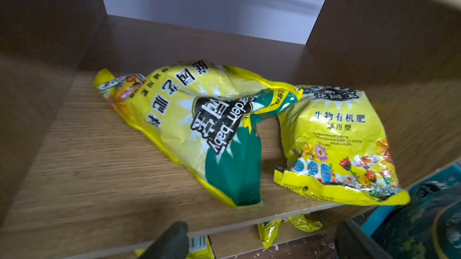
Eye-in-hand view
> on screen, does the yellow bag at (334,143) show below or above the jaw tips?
above
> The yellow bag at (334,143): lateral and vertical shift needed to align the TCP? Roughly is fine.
0.06 m to the right / 0.00 m up
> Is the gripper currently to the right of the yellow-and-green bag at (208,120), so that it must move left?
yep
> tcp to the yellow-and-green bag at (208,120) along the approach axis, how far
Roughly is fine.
approximately 0.05 m
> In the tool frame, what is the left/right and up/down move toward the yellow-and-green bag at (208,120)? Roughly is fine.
0.03 m to the left / 0.03 m up
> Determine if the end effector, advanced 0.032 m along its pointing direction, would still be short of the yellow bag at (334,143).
yep
